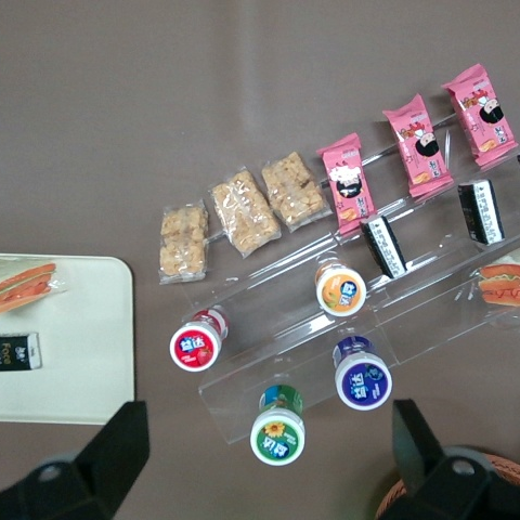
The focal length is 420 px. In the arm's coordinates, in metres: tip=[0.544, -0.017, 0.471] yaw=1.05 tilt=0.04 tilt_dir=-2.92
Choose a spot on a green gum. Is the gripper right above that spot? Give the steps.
Green gum: at (277, 430)
Where the gripper would land: (303, 264)
Error right in the picture ≈ -0.024 m
Error up in the picture ≈ -0.142 m
Picture right, in the arm's axes = (cos(yaw), sin(yaw)) = (cos(1.05), sin(1.05)) = (0.498, 0.867)
Picture up, in the arm's axes = (-sin(yaw), cos(yaw)) = (-0.867, 0.498)
Move = error right × picture right + error up × picture up = -0.024 × (0.498, 0.867) + (-0.142) × (-0.867, 0.498) = (0.111, -0.092) m
Goal = tip + move = (0.544, -0.017) + (0.111, -0.092) = (0.655, -0.109) m
Distance to move = √(0.111² + (-0.092)²) = 0.144 m
Lined up (within 0.02 m)? 0.144 ≥ 0.02, so no
